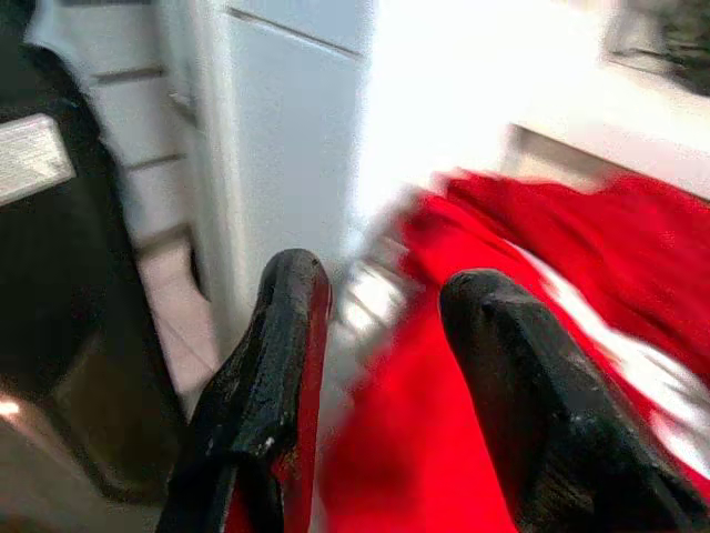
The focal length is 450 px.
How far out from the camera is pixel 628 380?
205 mm

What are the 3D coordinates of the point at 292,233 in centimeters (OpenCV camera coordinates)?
(-4.4, -2.0, 33.8)

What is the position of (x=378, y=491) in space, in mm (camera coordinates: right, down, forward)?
(9, 75, 146)

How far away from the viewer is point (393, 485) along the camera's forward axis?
147 millimetres

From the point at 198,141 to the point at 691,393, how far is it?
1.152 feet

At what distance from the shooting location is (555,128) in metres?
0.40

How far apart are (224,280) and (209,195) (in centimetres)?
9.5

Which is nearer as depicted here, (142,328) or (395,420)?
(395,420)

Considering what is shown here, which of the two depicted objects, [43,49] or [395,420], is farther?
[43,49]

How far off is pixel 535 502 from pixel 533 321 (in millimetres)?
27

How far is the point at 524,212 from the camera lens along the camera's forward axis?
254mm

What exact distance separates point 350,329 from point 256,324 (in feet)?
0.54

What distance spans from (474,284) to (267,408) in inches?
1.93

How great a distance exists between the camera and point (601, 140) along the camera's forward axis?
376 mm

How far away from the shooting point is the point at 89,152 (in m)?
0.34

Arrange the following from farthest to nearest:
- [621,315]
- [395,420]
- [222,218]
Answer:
1. [222,218]
2. [621,315]
3. [395,420]

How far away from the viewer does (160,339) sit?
51.4 cm

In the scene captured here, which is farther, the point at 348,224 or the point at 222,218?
the point at 222,218

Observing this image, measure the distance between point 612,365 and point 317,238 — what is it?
0.19 meters

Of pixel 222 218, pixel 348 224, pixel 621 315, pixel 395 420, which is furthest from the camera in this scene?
pixel 222 218

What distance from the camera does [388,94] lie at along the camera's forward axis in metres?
0.23

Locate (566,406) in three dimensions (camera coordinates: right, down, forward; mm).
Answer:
(28, 19, 58)

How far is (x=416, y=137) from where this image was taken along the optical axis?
0.27 m
